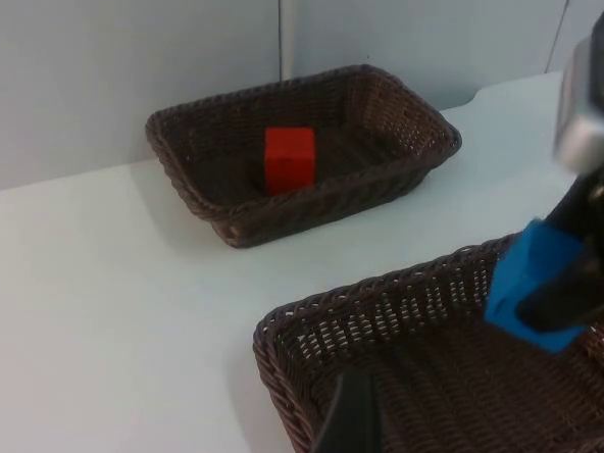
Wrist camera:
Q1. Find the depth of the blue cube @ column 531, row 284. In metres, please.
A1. It's roughly 0.351 metres from the lens.

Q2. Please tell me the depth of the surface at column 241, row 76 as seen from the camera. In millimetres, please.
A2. That's 693 millimetres.

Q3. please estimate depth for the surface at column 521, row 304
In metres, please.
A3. 0.363 metres.

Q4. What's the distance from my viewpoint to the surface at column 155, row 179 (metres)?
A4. Estimated at 0.691 metres.

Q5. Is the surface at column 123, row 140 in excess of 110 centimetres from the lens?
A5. Nope.

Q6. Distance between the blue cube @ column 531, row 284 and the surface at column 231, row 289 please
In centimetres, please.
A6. Around 29.6 centimetres, point to point.

